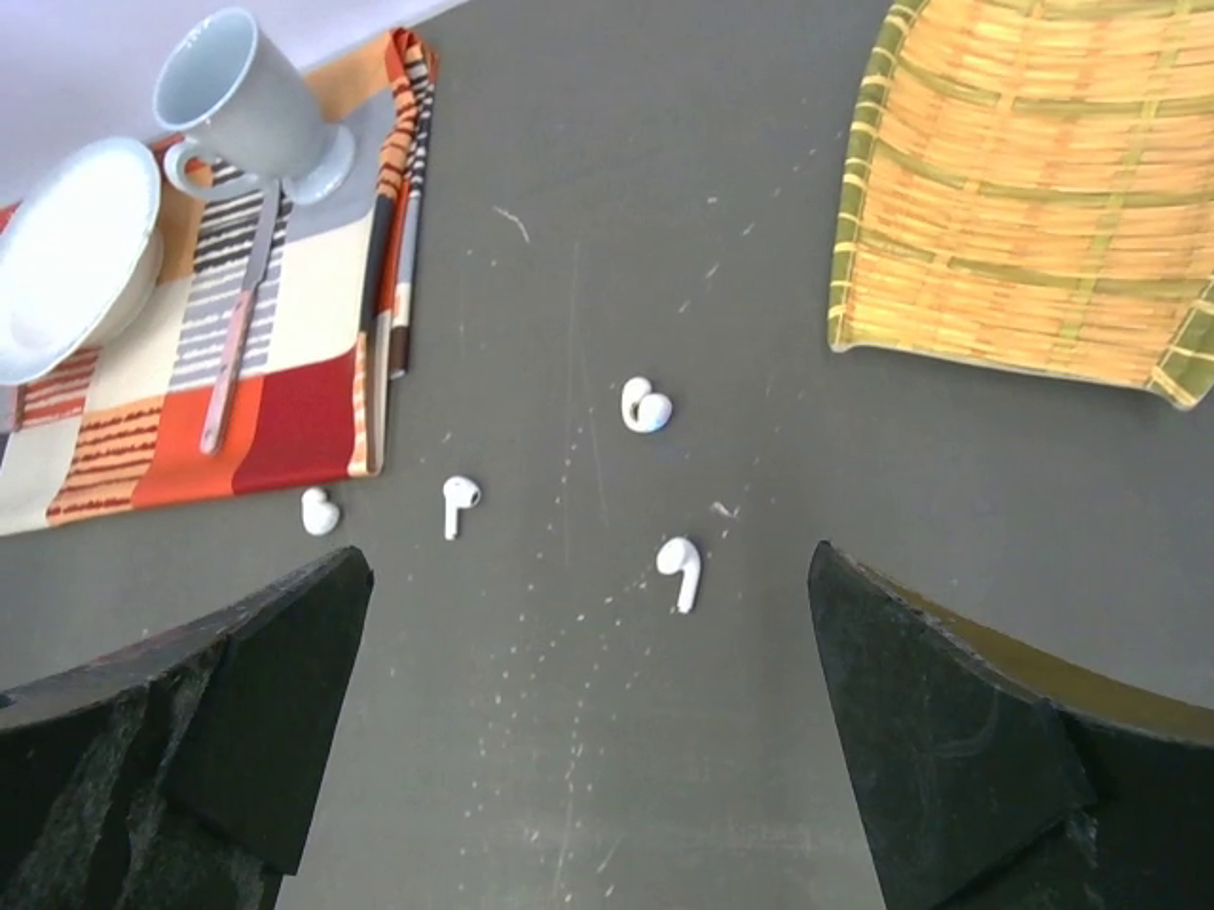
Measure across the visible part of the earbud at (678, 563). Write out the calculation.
Physical span ≈ 2.7 cm
Endpoints: (667, 540), (695, 596)
Apparent span = √((695 - 667)² + (596 - 540)²) = 63 px
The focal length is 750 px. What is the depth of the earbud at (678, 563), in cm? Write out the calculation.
Distance = focal length × physical span / apparent span = 750 × 2.7 / 63 = 32.1 cm
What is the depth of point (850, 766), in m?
0.126
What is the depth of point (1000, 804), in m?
0.080
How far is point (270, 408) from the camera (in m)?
0.465
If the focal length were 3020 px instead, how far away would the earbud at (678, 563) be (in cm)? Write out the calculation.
Distance = focal length × physical span / apparent span = 3020 × 2.7 / 63 = 129.4 cm
